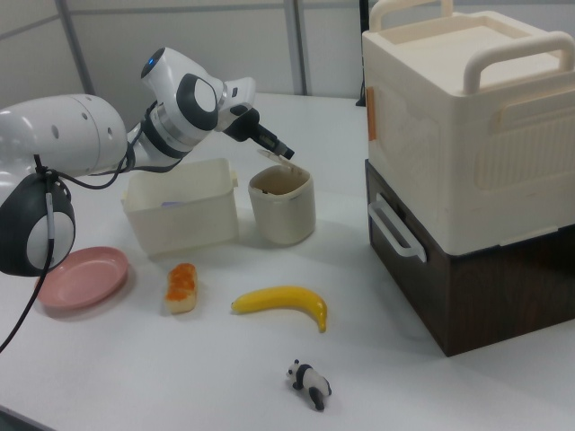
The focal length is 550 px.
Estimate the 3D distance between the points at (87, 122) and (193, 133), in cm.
24.8
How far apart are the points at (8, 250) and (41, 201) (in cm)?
6.2
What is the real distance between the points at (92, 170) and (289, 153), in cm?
51.2
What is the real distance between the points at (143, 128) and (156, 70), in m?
0.102
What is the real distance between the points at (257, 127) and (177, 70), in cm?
20.0
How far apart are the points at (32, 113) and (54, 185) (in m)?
0.092
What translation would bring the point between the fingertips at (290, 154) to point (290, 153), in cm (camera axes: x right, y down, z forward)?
0.0, 0.0, -1.7
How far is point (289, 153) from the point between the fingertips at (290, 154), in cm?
2.1
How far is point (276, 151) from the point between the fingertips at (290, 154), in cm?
8.5
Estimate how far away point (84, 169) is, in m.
0.715
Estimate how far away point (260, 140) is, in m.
1.085
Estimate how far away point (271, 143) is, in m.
1.083
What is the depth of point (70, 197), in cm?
66.8
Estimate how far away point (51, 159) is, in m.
0.656
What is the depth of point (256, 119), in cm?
107.4
